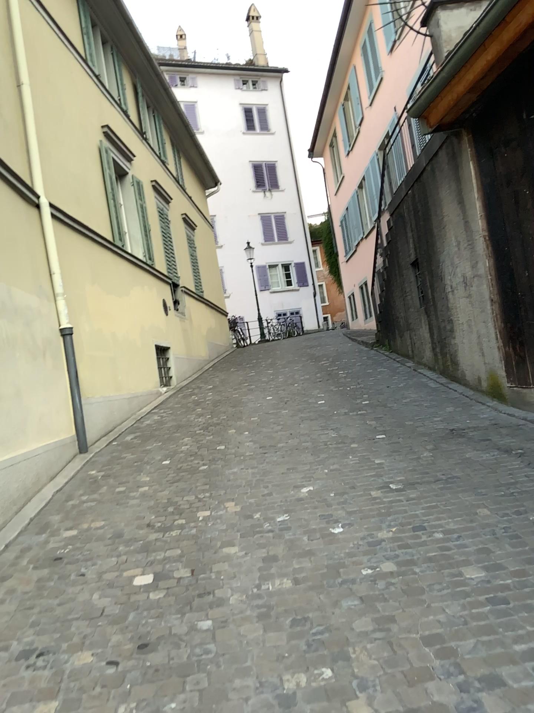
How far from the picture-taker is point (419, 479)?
14.4 feet

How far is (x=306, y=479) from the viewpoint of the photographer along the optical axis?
472cm

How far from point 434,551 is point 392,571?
31cm

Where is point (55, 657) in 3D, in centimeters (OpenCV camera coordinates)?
(-92, 131, 258)

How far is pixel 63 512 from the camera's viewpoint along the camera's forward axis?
14.8ft

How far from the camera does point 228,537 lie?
3.69 metres

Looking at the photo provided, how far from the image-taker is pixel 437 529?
3445mm

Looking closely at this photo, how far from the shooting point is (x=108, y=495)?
480 centimetres

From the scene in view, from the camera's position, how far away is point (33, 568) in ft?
11.7

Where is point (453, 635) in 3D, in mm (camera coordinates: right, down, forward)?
(742, 1123, 2379)

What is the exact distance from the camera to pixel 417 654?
2.28 m

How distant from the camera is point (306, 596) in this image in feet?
9.34

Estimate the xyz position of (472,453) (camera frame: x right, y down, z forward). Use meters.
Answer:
(1.68, 0.82, 4.88)

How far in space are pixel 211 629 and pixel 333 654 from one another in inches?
23.4

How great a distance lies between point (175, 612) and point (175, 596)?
174mm
